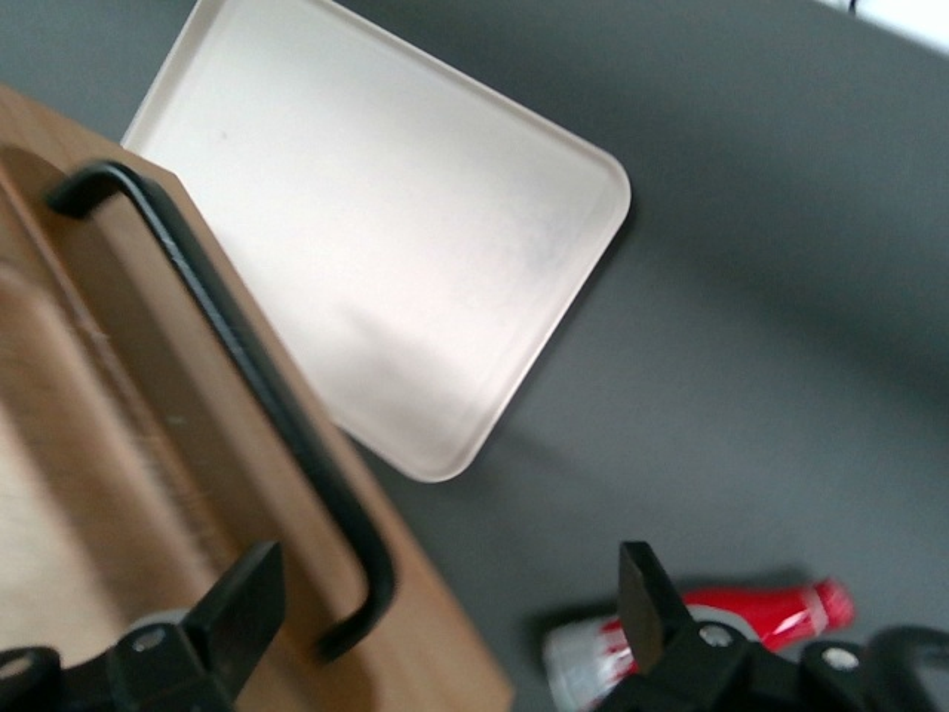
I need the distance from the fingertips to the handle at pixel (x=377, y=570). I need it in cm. Approximately 1.9 cm.
